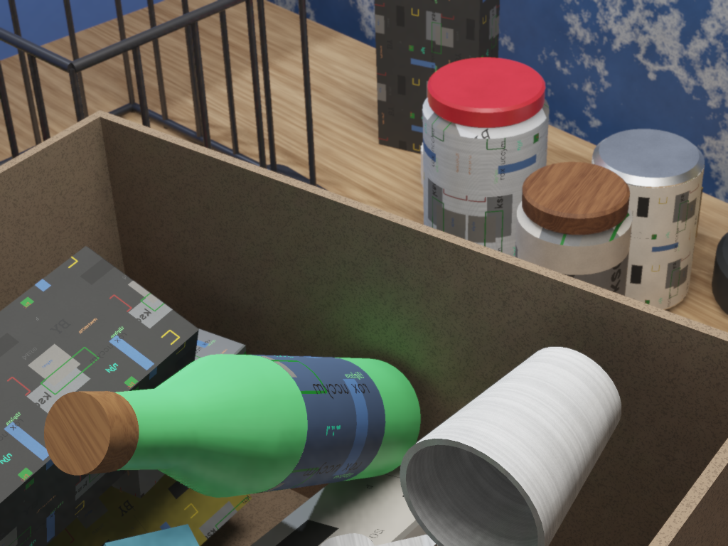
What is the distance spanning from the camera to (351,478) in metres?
0.656

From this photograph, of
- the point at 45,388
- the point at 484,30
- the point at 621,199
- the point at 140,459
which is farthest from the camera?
the point at 484,30

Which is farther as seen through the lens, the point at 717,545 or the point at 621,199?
the point at 621,199

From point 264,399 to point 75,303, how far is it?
0.127m

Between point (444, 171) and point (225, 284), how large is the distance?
9.84 inches

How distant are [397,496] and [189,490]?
13.7 centimetres

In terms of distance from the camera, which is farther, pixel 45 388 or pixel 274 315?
pixel 274 315

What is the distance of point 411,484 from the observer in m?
0.561

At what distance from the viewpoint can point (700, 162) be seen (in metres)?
0.906

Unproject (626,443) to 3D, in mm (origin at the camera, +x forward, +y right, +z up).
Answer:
(631, 121, -79)

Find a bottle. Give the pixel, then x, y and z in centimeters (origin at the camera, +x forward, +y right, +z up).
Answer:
[244,424], at (54.9, -4.8, -6.1)

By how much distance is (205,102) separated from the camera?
95.6 centimetres

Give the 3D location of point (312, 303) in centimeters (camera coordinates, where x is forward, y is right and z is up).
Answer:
(71.8, -2.7, -1.6)

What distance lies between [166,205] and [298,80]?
53.2cm

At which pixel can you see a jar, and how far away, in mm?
(482, 147), 927 mm

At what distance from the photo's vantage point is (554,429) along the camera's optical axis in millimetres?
542

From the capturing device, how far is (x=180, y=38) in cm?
134.7

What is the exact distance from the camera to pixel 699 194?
916 mm

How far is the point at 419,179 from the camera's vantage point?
1.110 meters
